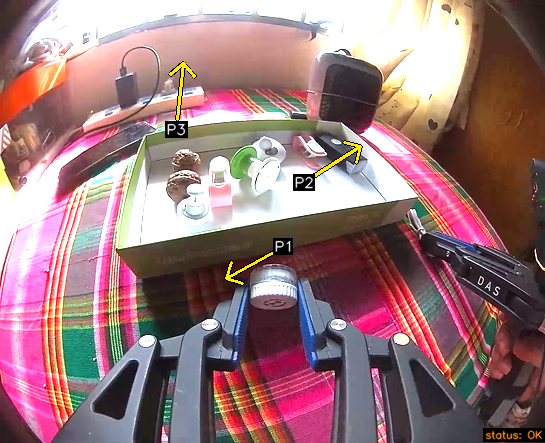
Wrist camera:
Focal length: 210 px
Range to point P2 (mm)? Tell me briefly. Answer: About 220 mm from the camera.
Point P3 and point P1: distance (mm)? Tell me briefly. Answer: Close to 529 mm.
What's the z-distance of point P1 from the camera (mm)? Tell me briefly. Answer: Somewhere near 131 mm.
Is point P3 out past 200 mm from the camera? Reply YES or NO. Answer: YES.
